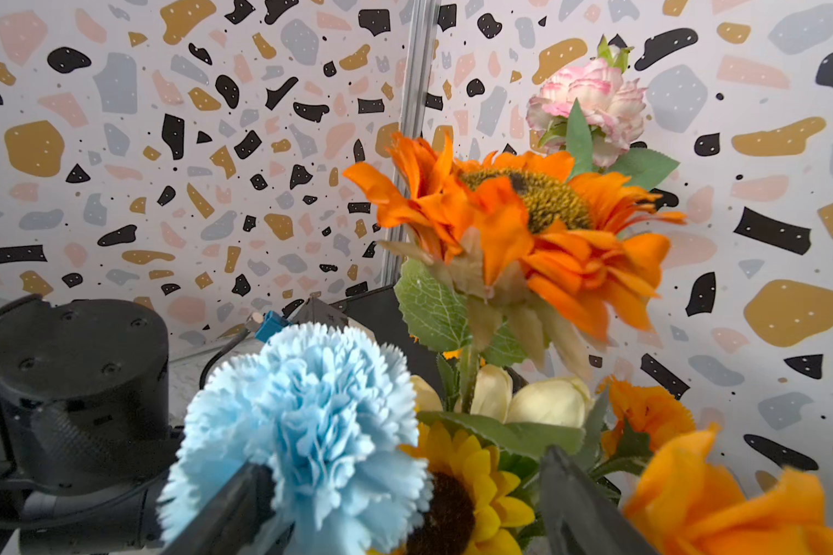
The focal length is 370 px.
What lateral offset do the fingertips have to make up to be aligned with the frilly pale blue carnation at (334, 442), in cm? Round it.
Maybe 2 cm to the left.
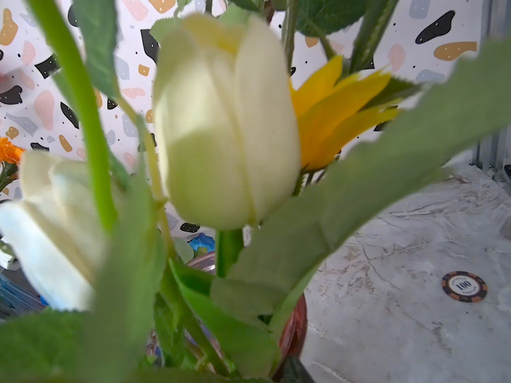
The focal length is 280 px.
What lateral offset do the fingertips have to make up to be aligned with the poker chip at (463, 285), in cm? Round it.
Maybe 27 cm to the right.
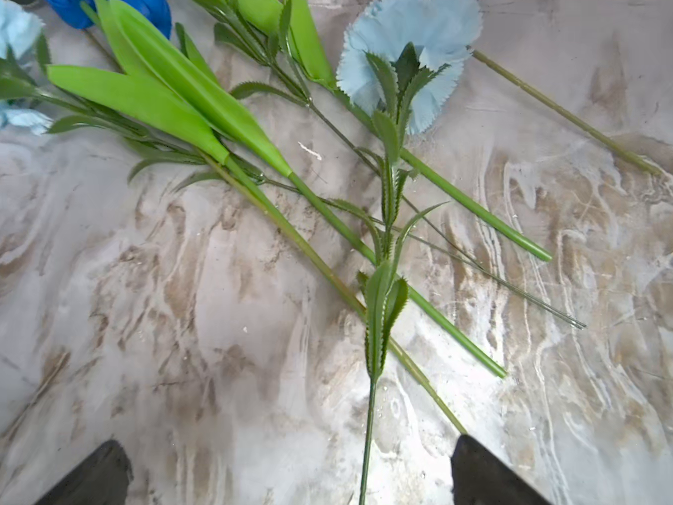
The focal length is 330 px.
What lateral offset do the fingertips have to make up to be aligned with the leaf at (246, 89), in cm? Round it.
Maybe 3 cm to the left.
